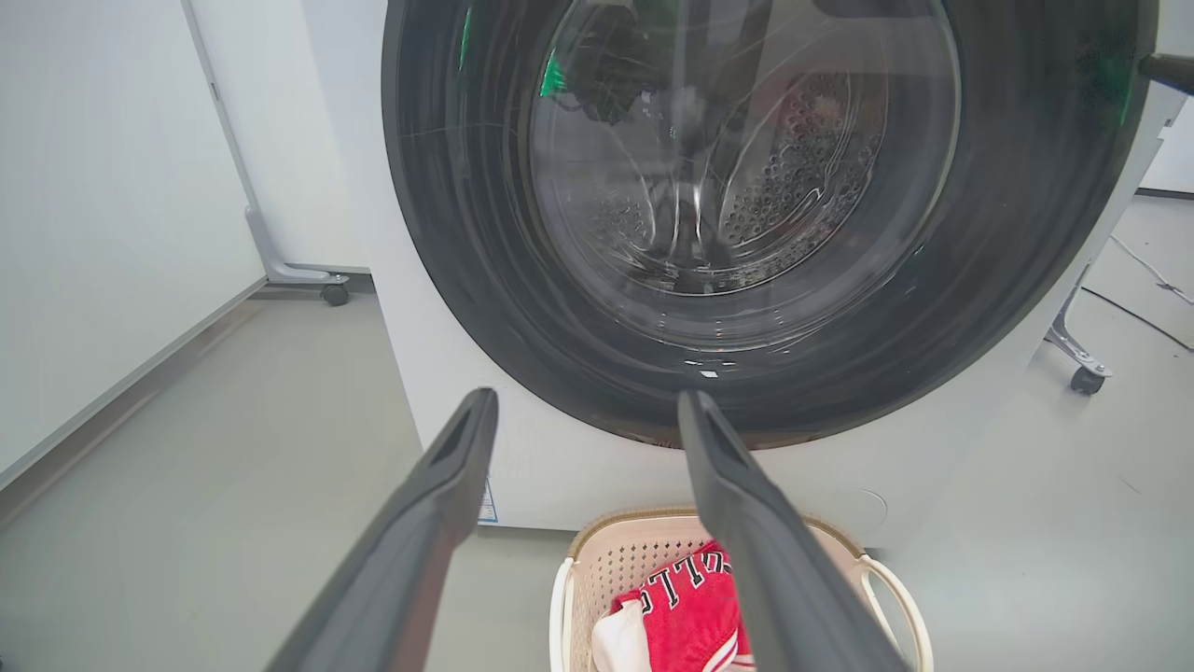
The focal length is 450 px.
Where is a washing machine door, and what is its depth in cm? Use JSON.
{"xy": [448, 243], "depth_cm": 33.4}
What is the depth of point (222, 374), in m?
0.86
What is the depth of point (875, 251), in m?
0.36
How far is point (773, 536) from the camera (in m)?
0.06
